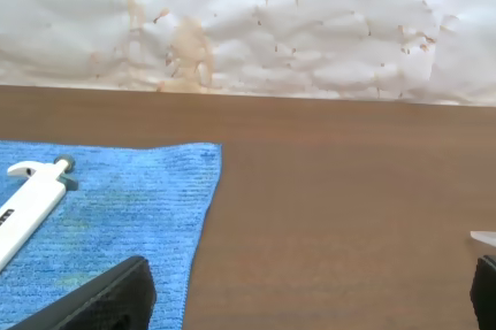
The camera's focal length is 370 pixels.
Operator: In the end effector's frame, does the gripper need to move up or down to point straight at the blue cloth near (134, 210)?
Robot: It's down in the gripper's frame.
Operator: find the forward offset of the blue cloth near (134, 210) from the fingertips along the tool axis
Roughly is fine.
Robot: I'd say 0.20 m.
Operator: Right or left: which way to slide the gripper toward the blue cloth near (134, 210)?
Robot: I'm going with left.
